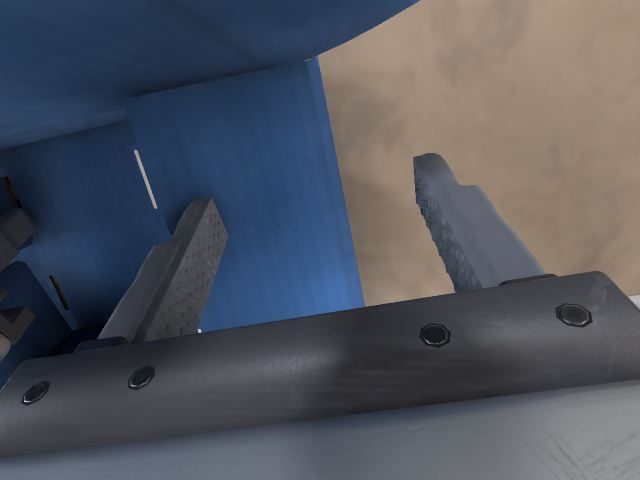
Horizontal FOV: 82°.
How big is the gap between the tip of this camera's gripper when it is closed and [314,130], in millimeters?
38

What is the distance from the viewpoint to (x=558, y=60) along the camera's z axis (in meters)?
0.231

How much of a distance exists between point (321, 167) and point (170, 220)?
71 mm

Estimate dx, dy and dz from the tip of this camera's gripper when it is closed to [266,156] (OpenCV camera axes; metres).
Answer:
(-0.021, -0.020, 0.012)

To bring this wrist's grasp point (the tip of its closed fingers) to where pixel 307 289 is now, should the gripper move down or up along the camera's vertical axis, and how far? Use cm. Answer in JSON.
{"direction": "down", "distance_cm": 4.2}

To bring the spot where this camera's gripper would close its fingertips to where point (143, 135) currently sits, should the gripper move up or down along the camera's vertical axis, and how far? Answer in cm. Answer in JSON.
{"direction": "up", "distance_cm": 2.4}

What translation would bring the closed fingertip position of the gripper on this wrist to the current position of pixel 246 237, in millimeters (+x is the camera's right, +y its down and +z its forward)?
(-31, 16, 16)

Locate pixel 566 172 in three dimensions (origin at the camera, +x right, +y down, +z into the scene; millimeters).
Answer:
(168, -46, 253)

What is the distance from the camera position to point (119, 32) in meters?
0.079

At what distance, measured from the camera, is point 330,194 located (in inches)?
7.09

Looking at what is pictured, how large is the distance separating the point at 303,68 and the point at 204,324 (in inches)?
4.82

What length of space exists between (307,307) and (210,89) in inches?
4.30

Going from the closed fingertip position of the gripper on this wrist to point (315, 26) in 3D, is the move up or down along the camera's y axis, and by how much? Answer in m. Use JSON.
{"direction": "up", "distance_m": 0.048}

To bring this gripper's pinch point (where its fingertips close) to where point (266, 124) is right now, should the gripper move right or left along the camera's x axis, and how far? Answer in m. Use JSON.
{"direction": "left", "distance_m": 0.021}

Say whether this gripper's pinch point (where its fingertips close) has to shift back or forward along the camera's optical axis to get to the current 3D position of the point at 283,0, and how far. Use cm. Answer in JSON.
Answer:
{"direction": "back", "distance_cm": 6.8}

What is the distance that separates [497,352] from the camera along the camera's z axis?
54 millimetres

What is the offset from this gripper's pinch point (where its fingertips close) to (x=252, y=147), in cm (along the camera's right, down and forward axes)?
(-2.7, -2.3, 0.9)

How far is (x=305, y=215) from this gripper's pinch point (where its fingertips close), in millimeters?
26

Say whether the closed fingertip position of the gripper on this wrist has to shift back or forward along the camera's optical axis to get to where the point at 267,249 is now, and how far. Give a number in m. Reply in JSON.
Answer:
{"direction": "forward", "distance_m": 0.021}

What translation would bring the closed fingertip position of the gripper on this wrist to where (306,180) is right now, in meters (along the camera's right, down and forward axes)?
(-0.004, -0.011, 0.022)
